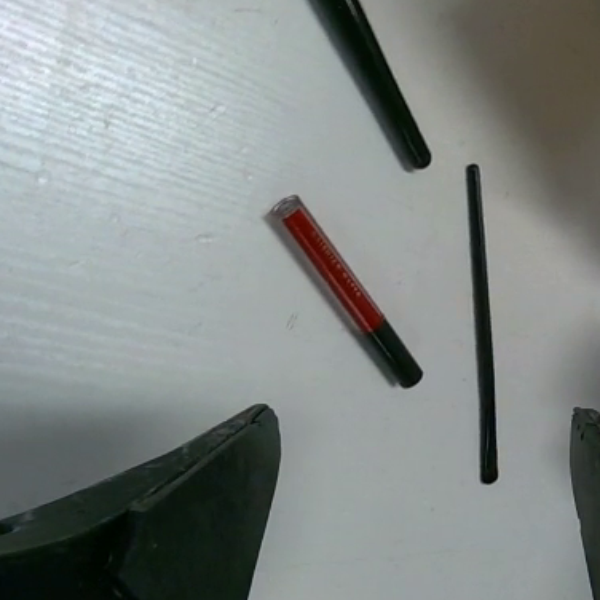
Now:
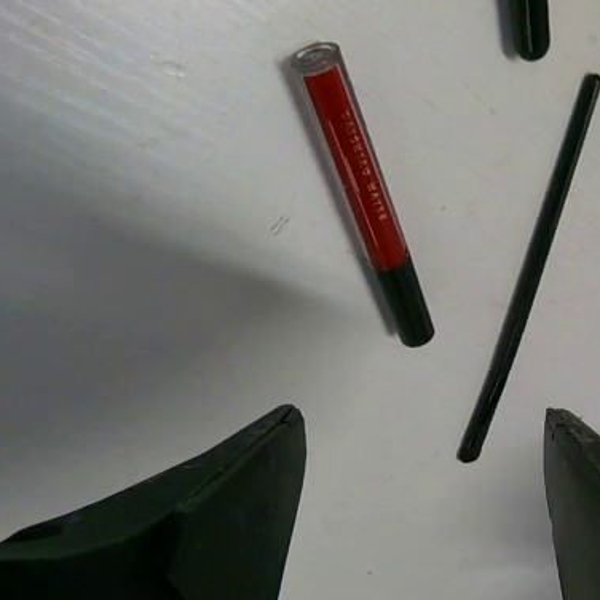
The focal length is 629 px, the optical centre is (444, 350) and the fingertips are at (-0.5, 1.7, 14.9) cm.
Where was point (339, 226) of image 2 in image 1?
[331, 312]
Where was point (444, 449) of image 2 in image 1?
[467, 475]
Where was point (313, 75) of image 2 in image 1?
[287, 216]
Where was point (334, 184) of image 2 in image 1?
[320, 284]
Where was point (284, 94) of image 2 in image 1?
[272, 235]
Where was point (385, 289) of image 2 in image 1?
[376, 347]
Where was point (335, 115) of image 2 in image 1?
[308, 235]
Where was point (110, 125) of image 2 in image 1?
[173, 282]
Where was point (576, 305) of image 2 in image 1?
[529, 332]
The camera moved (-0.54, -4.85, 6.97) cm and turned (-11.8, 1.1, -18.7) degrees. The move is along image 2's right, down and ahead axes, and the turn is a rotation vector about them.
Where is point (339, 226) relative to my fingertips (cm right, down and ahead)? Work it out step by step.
Match in image 1: (331, 312)
Lens distortion: small
Without the rotation = (331, 312) rotated by (11.8, -1.1, 18.7) degrees = (354, 142)
Disparity in y = 142 − 226 = -84 px
Pixels from centre = 142 − 350 = -208 px
Depth = (focal length × move down − pixels from centre × move ahead) / disparity = (629 × (-4.85) − (-208) × 6.97) / (-84) = (-3050.65 − (-1449.76)) / (-84) = -1600.89 / (-84) = 19.1 cm
Right of the camera = (x − centre x) × depth / focal length = (339 − 444) × 19.1 / 629 = -3.2 cm
Down from the camera = (y − centre y) × depth / focal length = (226 − 350) × 19.1 / 629 = -3.8 cm
Offset = (right, down, depth) − fingertips = (-3.2, -3.8, 19.1) − (-0.5, 1.7, 14.9) = (-2.7, -5.5, 4.2) cm
Between the fingers? no
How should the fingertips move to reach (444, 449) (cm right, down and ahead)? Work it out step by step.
Match in image 1: (467, 475)
Lens distortion: small
Without the rotation = (467, 475) rotated by (11.8, -1.1, 18.7) degrees = (435, 345)
Disparity in y = 345 − 449 = -104 px
Pixels from centre = 345 − 350 = -5 px
Depth = (focal length × move down − pixels from centre × move ahead) / disparity = (629 × (-4.85) − (-5) × 6.97) / (-104) = (-3050.65 − (-34.85)) / (-104) = -3015.8 / (-104) = 29.0 cm
Right of the camera = (x − centre x) × depth / focal length = (444 − 444) × 29.0 / 629 = 0.0 cm
Down from the camera = (y − centre y) × depth / focal length = (449 − 350) × 29.0 / 629 = 4.6 cm
Offset = (right, down, depth) − fingertips = (0.0, 4.6, 29.0) − (-0.5, 1.7, 14.9) = (0.5, 2.9, 14.1) cm
Between the fingers? no
